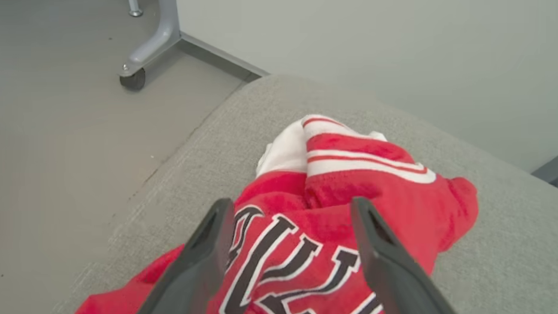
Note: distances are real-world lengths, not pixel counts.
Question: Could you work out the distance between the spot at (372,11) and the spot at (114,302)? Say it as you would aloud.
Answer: Twenty-three inches

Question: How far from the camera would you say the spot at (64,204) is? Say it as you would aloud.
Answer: Twenty-three inches

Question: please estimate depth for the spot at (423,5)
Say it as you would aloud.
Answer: Twenty inches

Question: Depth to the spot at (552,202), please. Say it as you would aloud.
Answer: Eleven inches

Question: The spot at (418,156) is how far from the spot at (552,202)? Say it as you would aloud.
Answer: Six inches

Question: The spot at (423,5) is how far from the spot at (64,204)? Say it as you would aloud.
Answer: Twenty-nine inches

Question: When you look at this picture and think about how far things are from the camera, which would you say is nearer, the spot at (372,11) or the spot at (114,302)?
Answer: The spot at (114,302)

